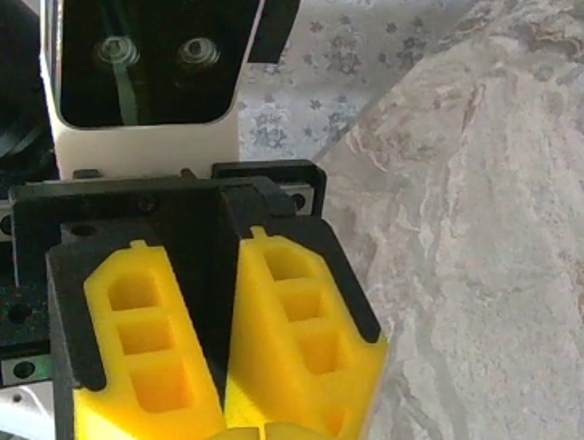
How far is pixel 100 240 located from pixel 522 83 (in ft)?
1.517

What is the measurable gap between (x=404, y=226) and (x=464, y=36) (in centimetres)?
21.6

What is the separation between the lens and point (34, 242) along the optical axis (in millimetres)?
150

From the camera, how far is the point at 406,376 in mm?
439

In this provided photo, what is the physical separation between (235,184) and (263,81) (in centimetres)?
53.2

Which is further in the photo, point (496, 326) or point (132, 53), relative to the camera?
point (496, 326)

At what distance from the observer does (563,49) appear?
513mm

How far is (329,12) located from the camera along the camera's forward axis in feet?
2.180

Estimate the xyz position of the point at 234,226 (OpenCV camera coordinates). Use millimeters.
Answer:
(-14, 2, 154)

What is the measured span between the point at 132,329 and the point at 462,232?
1.275 feet

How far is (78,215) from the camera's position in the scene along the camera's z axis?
5.95 inches

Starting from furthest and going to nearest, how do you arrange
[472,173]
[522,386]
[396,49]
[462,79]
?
[396,49], [462,79], [472,173], [522,386]

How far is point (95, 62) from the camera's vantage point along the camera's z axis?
137mm

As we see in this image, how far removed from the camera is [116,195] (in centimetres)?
15.3

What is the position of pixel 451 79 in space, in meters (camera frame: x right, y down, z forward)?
(0.147, -0.130, 0.590)

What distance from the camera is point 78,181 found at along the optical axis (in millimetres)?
155

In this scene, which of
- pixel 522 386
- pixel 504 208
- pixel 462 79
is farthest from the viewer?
pixel 462 79

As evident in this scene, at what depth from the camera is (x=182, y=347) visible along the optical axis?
121 mm

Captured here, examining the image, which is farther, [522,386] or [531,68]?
[531,68]

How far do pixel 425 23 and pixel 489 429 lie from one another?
1.549 feet

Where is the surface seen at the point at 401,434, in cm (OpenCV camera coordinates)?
(7.1, 14.0, 41.5)

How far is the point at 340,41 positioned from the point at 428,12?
0.104 meters

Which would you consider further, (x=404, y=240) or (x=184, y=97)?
(x=404, y=240)
